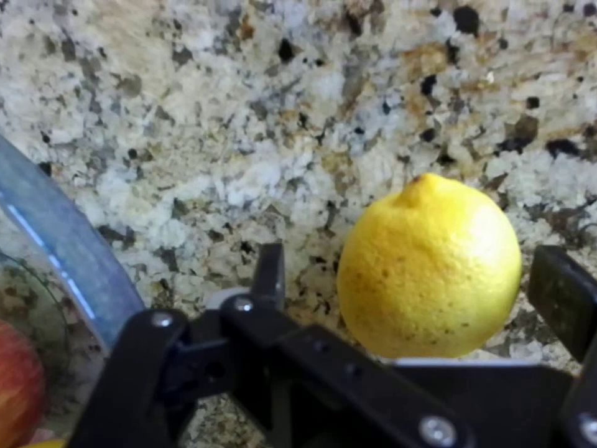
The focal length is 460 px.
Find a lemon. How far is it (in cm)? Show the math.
Pixel: (430, 267)
Endpoints: (338, 265), (522, 265)
Size in pixels = 522 - 338 = 184 px
Real size ≈ 6.1 cm
Depth = focal length · real size / size in pixels = 460 · 6.1 / 184 = 15.2 cm
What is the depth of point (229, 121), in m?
0.195
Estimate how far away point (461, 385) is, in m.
0.090
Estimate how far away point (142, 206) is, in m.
0.212
